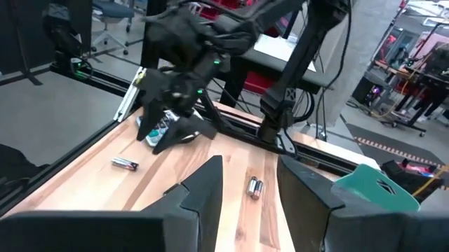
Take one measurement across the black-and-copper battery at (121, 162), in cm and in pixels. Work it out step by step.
True span ≈ 5.0 cm
Opposite edges: (111, 160), (136, 167)
Span in the image = √((136 - 111)² + (167 - 160)²) = 26 px
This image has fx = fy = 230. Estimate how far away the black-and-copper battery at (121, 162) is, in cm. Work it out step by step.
Depth = focal length × true span / span in the image = 230 × 5.0 / 26 = 44.2 cm
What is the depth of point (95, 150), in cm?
44.8
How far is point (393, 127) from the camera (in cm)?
384.1
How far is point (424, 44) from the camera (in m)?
3.897
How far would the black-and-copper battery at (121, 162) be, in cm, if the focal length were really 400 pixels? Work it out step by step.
Depth = focal length × true span / span in the image = 400 × 5.0 / 26 = 76.9 cm
